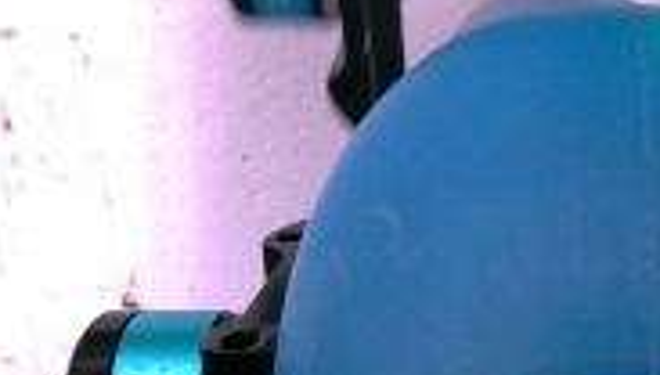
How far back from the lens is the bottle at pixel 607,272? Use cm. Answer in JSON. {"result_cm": 6.7}
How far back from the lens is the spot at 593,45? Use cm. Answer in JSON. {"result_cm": 7.6}
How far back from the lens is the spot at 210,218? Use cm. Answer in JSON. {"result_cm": 30.0}
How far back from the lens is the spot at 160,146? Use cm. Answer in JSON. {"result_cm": 29.7}
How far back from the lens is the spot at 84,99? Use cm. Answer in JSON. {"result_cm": 29.9}
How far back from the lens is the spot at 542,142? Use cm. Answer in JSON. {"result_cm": 7.3}
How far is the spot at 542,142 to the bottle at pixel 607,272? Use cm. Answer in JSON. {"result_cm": 1.4}
